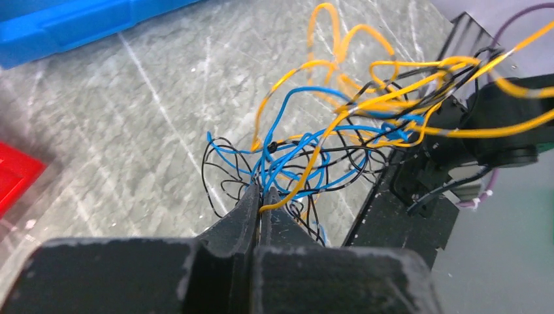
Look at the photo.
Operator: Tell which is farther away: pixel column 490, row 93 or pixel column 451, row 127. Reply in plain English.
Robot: That would be pixel column 451, row 127.
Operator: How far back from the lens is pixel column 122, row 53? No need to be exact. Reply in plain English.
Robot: Its depth is about 28 cm.
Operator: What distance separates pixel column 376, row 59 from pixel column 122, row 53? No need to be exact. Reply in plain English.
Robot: ~33 cm
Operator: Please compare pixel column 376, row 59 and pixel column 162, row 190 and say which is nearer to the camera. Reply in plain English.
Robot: Pixel column 162, row 190 is nearer.
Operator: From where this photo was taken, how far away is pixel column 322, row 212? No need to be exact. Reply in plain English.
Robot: The depth is 32 cm.
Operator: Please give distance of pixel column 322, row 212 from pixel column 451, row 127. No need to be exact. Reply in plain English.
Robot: That's roughly 19 cm.
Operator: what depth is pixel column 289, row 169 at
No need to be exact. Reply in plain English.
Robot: Depth: 32 cm.
